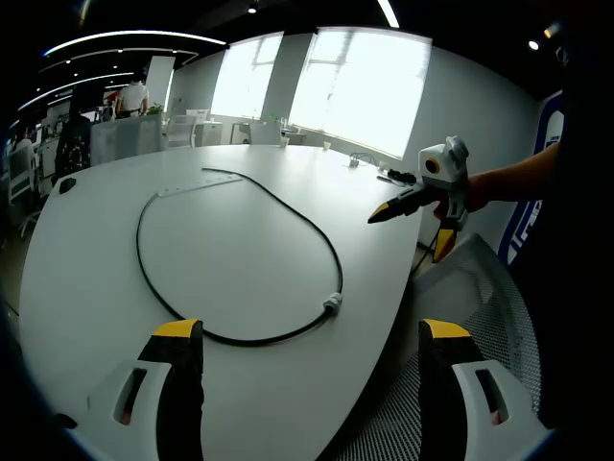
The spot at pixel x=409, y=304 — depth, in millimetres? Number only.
340
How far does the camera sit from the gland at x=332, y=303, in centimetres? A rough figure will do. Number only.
27
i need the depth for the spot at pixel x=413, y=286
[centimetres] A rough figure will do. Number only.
37
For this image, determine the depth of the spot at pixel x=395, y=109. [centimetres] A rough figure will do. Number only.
209
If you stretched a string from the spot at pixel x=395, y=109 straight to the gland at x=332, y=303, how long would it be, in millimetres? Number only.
2706
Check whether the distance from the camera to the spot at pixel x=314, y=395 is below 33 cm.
yes
